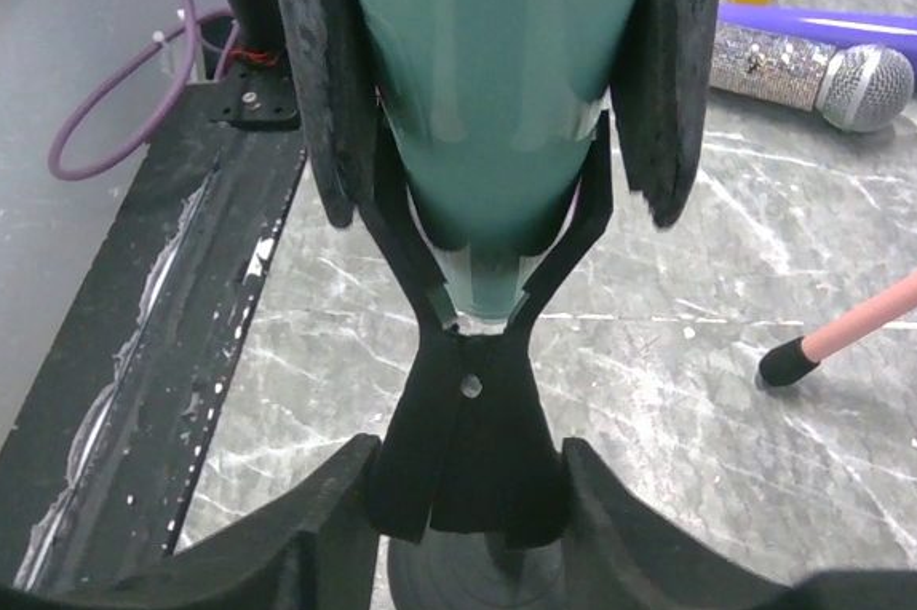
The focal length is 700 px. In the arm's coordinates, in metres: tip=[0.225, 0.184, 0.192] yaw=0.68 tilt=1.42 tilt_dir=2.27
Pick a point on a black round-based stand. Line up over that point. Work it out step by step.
Black round-based stand: at (476, 593)
Where the gripper would land: (469, 457)
Offset right in the picture ≈ -0.024 m
Offset up in the picture ≈ 0.015 m (measured in the arm's xy plane; from this camera angle, the point appears below the landing spot)
Picture right, in the arm's axes = (cos(yaw), sin(yaw)) = (cos(0.68), sin(0.68)) = (0.778, 0.629)
Picture up, in the arm's axes = (-sin(yaw), cos(yaw)) = (-0.629, 0.778)
Move = offset right × picture right + offset up × picture up = -0.024 × (0.778, 0.629) + 0.015 × (-0.629, 0.778) = (-0.028, -0.003) m
Target = tip + move = (0.225, 0.184) + (-0.028, -0.003) = (0.197, 0.181) m
Distance to move = √((-0.028)² + (-0.003)²) = 0.028 m
Lined up before moving (within 0.02 m)? 0.028 ≥ 0.02, so no
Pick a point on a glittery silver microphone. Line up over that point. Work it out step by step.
Glittery silver microphone: at (801, 74)
Where the gripper would land: (469, 457)
Offset right in the picture ≈ 0.176 m
Offset up in the picture ≈ 0.316 m
Picture right, in the arm's axes = (cos(yaw), sin(yaw)) = (cos(0.68), sin(0.68)) = (0.778, 0.629)
Picture up, in the arm's axes = (-sin(yaw), cos(yaw)) = (-0.629, 0.778)
Move = offset right × picture right + offset up × picture up = 0.176 × (0.778, 0.629) + 0.316 × (-0.629, 0.778) = (-0.062, 0.357) m
Target = tip + move = (0.225, 0.184) + (-0.062, 0.357) = (0.163, 0.541) m
Distance to move = √((-0.062)² + 0.357²) = 0.362 m
Lined up before moving (within 0.02 m)? 0.362 ≥ 0.02, so no
